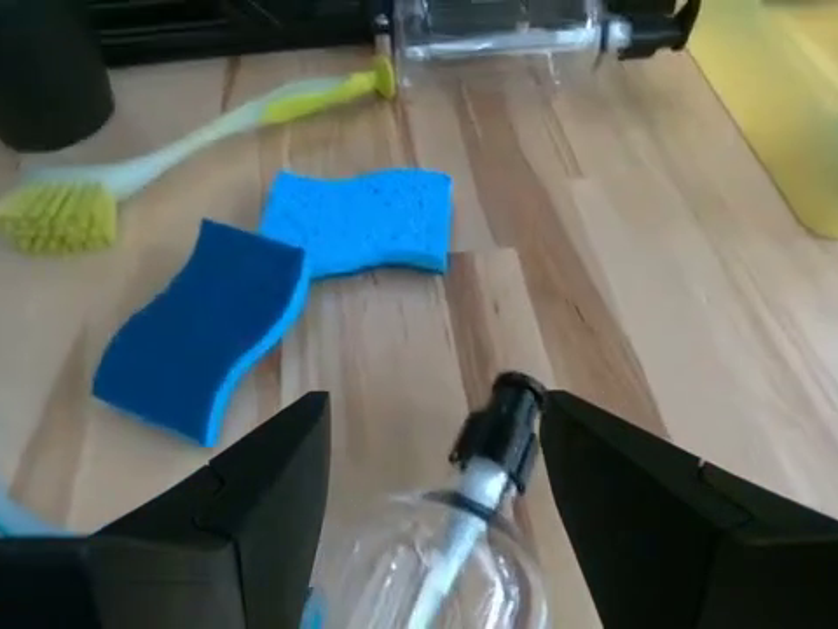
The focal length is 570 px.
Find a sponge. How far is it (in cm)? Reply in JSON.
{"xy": [184, 348], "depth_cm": 26.9}
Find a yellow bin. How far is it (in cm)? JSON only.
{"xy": [796, 58], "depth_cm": 30.7}
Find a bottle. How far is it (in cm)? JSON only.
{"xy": [433, 568], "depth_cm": 19.3}
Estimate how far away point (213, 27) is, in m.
0.435
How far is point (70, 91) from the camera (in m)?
0.365
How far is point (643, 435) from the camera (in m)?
0.084
